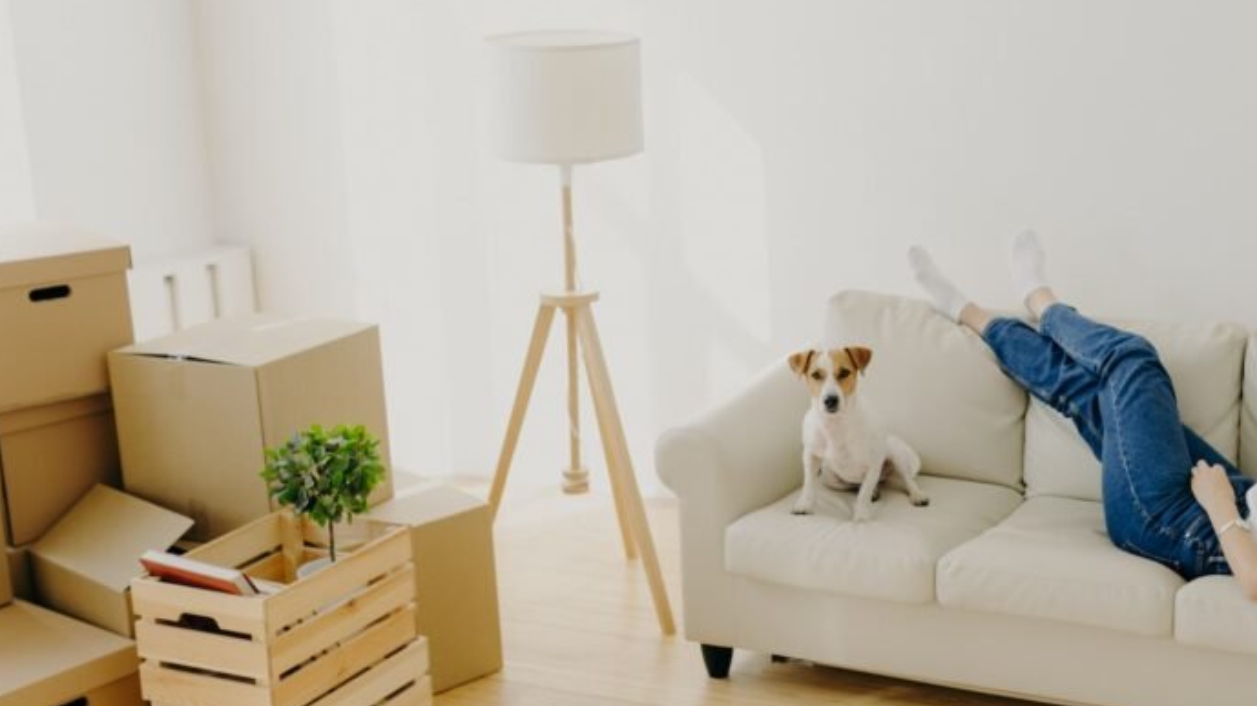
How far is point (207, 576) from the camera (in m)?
3.080
